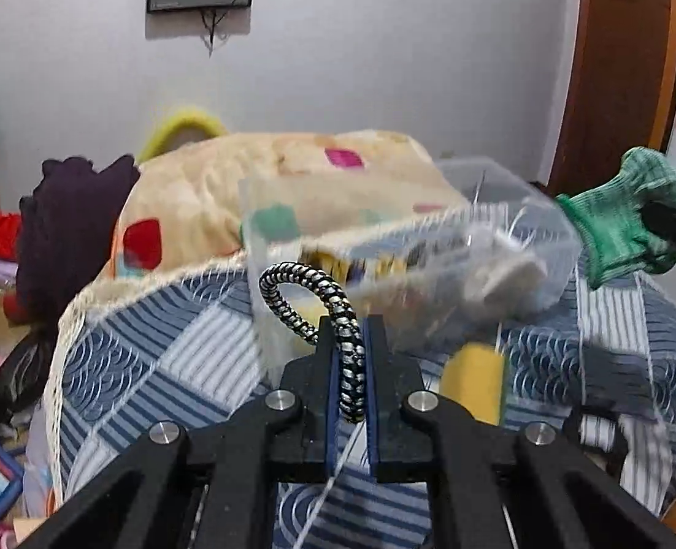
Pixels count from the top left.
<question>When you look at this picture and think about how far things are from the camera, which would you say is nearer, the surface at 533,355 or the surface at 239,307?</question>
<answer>the surface at 533,355</answer>
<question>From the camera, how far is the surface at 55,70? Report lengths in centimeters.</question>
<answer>97.7 cm</answer>
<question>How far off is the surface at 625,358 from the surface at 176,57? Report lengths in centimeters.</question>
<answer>153.0 cm</answer>
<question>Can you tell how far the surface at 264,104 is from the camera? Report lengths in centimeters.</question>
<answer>139.8 cm</answer>
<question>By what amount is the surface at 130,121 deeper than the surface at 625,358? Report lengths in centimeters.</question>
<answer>99.2 cm</answer>
